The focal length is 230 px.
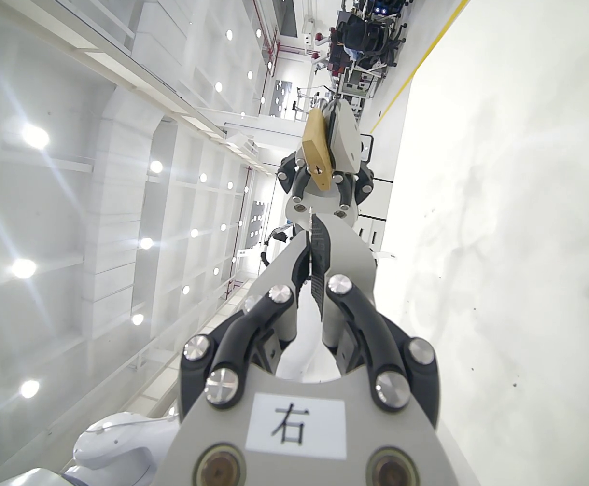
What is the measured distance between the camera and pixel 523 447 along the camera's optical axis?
17.2 cm

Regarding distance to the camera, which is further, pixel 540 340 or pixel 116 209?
pixel 116 209

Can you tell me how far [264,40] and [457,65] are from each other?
7631mm

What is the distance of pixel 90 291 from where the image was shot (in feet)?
11.658

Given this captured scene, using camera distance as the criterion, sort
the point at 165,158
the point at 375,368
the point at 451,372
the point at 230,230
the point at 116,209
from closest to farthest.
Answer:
the point at 375,368
the point at 451,372
the point at 116,209
the point at 165,158
the point at 230,230

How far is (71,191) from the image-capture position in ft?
9.813

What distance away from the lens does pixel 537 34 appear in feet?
0.603

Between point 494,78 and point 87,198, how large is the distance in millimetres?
4439

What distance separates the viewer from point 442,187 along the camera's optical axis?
35.4 centimetres

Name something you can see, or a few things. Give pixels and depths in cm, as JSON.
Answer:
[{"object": "padlock", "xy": [317, 148], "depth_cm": 18.0}]

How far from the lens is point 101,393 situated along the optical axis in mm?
4069

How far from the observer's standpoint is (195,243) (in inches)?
227.07

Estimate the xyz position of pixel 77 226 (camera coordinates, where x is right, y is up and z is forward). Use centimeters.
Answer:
(-320.1, 24.4, 327.2)

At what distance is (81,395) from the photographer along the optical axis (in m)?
3.767

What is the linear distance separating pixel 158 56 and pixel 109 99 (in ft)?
3.342

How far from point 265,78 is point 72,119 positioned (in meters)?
5.178

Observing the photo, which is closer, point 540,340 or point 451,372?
point 540,340

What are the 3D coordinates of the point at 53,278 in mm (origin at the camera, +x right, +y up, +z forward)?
(-3455, -524, 3160)
